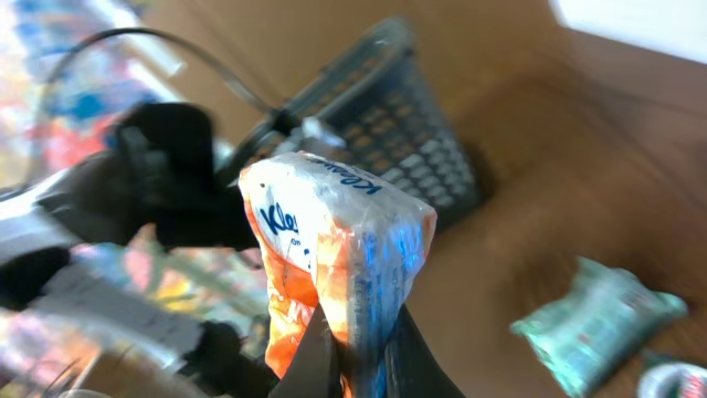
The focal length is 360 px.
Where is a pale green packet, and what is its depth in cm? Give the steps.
Pixel: (588, 330)
Opposite edges: (543, 364), (638, 281)
Apparent span = √((638 - 543)² + (364 - 281)²) = 126 px
Actual span ≈ 11.3 cm
Distance from the camera = focal length × actual span / apparent span = 360 × 11.3 / 126 = 32.3 cm
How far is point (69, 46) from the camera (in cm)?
87.8
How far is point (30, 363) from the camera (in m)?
1.35
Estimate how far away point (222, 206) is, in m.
0.30
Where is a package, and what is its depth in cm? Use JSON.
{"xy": [345, 230], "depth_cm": 7.2}
